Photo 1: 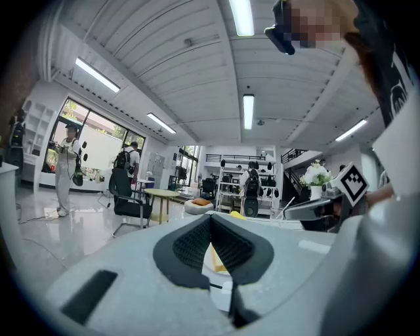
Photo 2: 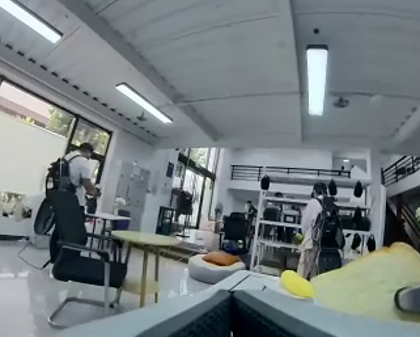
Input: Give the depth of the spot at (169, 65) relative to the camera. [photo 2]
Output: around 271 centimeters
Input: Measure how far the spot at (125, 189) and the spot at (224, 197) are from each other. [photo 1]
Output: around 284 centimeters
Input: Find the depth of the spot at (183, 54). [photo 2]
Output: around 245 centimeters
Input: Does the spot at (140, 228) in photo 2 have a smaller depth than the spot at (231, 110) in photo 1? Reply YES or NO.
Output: NO
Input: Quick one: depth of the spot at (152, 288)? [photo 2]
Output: around 158 centimeters
